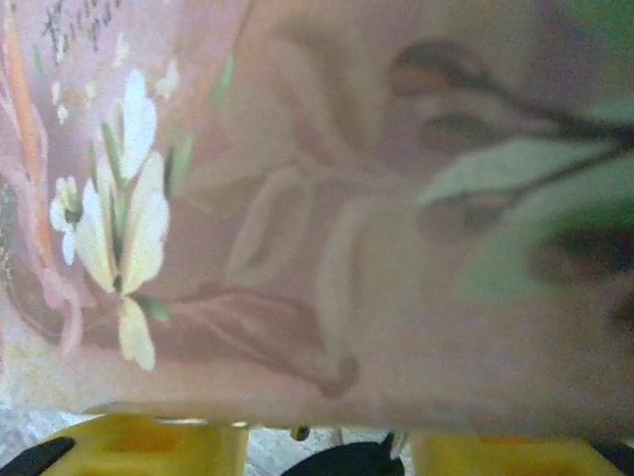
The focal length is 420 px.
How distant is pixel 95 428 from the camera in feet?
0.22

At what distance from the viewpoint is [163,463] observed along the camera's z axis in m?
0.06

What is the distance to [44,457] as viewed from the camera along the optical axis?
6.0 cm

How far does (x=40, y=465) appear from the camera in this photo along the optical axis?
2.28 inches

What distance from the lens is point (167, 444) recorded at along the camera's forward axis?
0.07m

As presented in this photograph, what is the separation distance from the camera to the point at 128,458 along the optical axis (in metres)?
0.06

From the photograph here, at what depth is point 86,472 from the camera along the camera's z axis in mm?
58

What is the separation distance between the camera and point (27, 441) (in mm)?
399

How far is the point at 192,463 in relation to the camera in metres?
0.06
